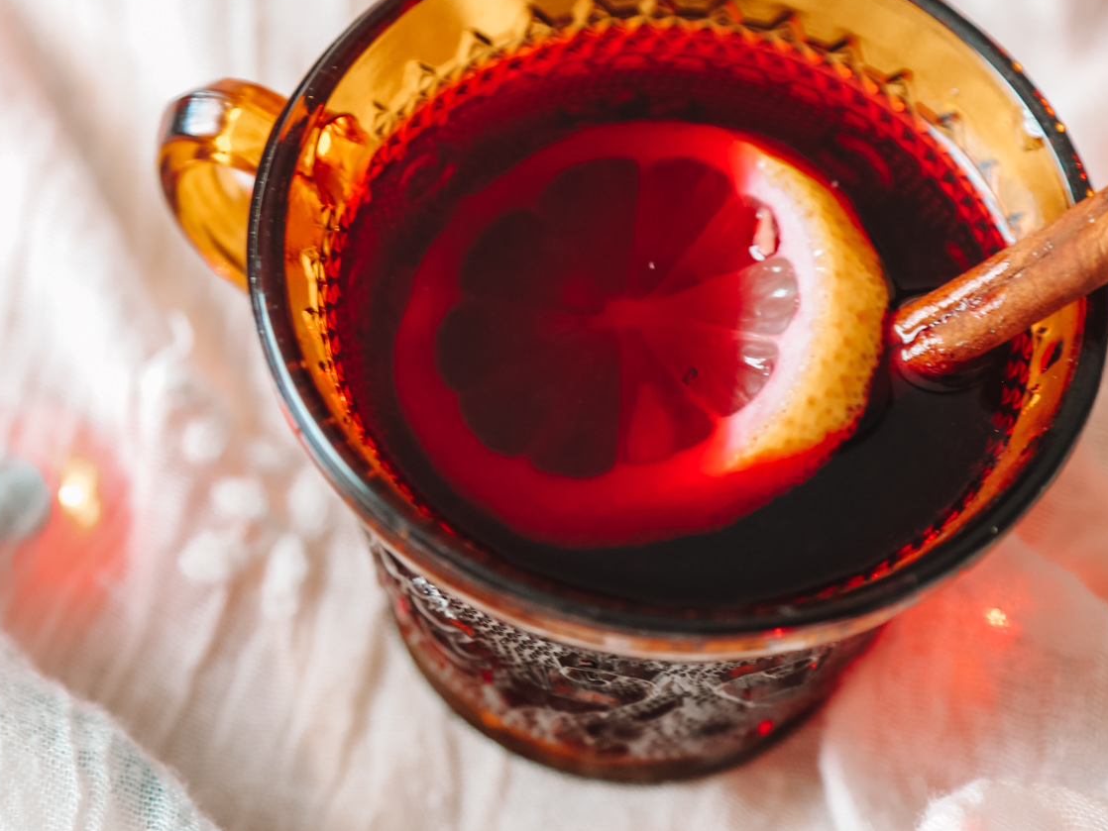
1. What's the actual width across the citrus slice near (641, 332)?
~52 mm
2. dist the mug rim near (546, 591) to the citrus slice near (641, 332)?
~46 mm
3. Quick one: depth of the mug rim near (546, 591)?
~242 mm
